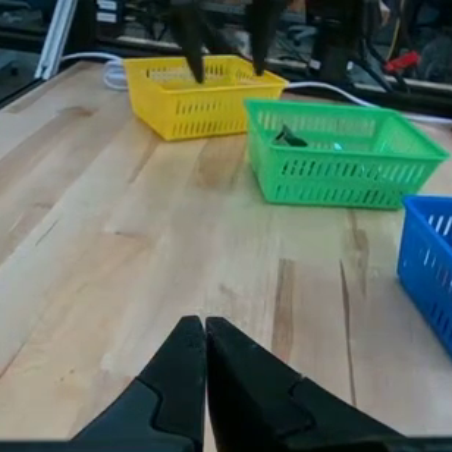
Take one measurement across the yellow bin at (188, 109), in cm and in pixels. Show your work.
Actual size ≈ 16.4 cm
Edge pixels: (131, 100), (280, 93)
Size in pixels = √((280 - 131)² + (100 - 93)²) = 149 px
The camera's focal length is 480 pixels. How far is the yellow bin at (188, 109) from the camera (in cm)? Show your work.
Distance from the camera = focal length × actual size / size in pixels = 480 × 16.4 / 149 = 52.8 cm
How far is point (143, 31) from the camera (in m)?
0.79
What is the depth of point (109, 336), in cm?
27.2
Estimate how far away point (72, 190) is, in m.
0.40
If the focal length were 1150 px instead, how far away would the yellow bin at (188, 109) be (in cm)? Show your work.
Distance from the camera = focal length × actual size / size in pixels = 1150 × 16.4 / 149 = 126.6 cm
